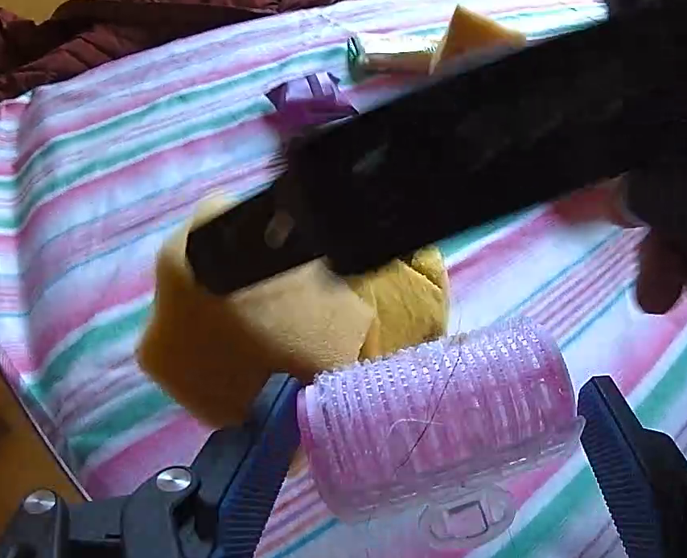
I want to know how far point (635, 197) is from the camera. I'd estimate 3.8 inches.
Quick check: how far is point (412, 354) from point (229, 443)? Estimated: 1.9 inches.
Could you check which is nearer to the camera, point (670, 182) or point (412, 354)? Point (670, 182), by the look of it.
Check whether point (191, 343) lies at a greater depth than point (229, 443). yes
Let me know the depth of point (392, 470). Somewhere near 4.1 inches.
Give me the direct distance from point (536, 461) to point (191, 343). ~3.4 inches
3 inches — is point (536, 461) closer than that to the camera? no
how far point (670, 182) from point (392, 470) roughly 3.4 inches
